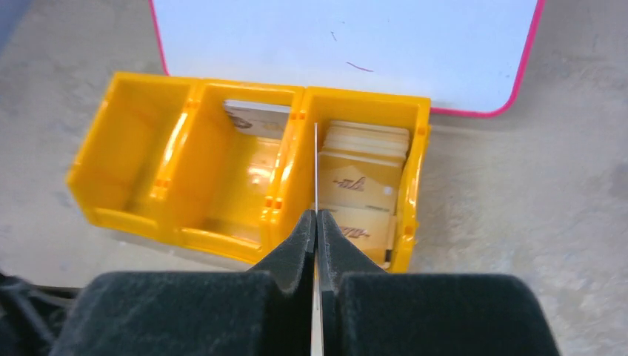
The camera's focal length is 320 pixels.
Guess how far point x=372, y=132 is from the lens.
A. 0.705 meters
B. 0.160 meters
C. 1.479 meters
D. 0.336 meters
D.
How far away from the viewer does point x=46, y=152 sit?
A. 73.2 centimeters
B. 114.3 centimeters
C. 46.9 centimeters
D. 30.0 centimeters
C.
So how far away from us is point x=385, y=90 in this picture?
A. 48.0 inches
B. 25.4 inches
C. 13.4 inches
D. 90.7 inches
C.
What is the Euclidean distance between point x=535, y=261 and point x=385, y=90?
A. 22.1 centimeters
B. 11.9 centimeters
A.
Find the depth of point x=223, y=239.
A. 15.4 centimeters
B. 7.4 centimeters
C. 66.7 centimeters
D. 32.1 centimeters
D.
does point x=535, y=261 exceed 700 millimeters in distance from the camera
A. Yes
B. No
B.
